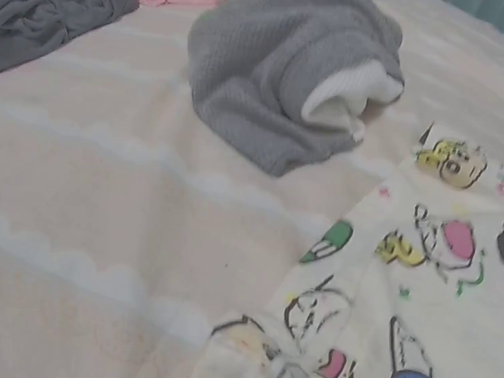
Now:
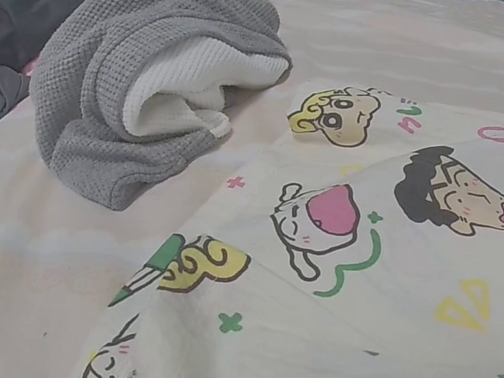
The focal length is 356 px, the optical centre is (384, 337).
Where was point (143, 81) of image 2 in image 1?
[331, 82]
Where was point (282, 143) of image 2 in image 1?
[407, 167]
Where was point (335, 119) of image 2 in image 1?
[455, 166]
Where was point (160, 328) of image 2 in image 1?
[372, 292]
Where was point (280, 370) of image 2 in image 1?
[438, 339]
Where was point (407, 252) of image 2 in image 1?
[498, 282]
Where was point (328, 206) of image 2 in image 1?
[457, 236]
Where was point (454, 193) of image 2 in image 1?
out of view
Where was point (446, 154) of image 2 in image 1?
out of view
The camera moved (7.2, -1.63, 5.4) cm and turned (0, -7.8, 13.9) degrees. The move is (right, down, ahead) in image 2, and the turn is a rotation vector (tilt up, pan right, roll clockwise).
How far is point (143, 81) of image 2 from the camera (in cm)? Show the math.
Match in image 1: (331, 82)
Lens distortion: too large to triangulate
Depth ≈ 12.2 cm
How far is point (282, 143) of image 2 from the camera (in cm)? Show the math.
Match in image 1: (407, 167)
Lens distortion: too large to triangulate
Depth ≈ 16.6 cm
